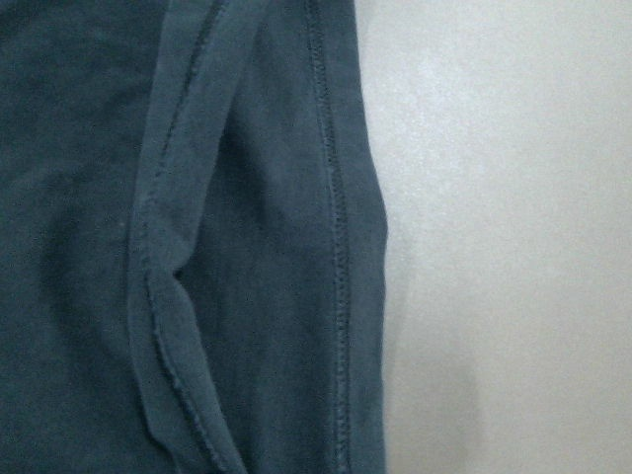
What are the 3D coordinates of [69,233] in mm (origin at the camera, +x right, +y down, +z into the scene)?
(-85, -1, 156)

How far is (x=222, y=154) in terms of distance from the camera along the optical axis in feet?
0.560

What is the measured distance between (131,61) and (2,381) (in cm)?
11.8

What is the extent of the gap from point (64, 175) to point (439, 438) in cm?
16.3

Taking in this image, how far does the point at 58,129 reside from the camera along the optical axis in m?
0.163

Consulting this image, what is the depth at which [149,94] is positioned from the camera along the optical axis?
0.565ft

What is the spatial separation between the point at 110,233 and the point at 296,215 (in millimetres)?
66

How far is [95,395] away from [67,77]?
0.370 feet

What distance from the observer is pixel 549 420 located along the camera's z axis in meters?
0.171

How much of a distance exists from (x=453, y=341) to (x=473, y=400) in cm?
2.2

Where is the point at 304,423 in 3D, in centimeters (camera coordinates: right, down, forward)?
(-0.4, 6.1, 14.7)

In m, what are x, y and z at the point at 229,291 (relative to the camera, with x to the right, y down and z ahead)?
(-0.030, 0.019, 0.158)

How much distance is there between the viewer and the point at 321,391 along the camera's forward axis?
15.0 cm

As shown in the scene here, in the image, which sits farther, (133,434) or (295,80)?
(295,80)

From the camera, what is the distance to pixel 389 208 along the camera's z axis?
0.186 metres

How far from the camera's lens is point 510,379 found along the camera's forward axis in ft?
0.569

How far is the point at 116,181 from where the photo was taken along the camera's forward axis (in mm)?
162

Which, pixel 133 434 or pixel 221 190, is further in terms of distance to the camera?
pixel 221 190

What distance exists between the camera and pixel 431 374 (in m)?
0.170

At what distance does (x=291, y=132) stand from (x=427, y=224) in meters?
0.066

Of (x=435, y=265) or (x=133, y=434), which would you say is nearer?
(x=133, y=434)
